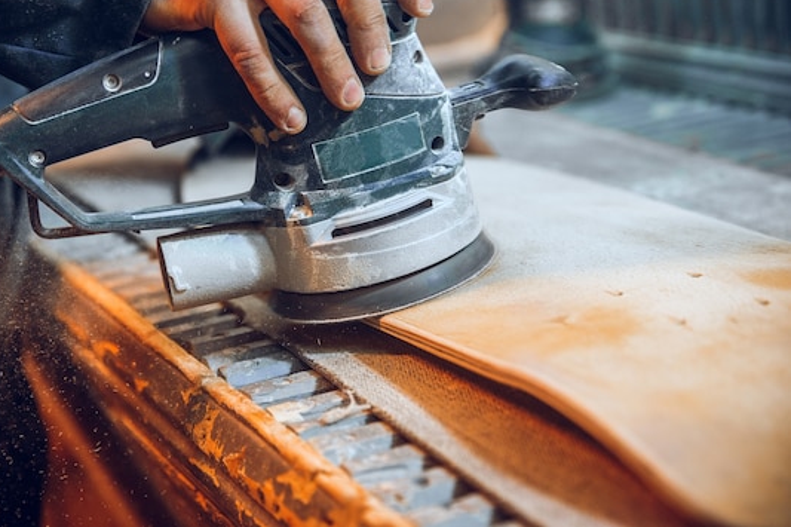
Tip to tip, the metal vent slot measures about 6.8cm.
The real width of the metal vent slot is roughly 0.5cm.
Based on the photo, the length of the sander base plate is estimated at 14.3cm.
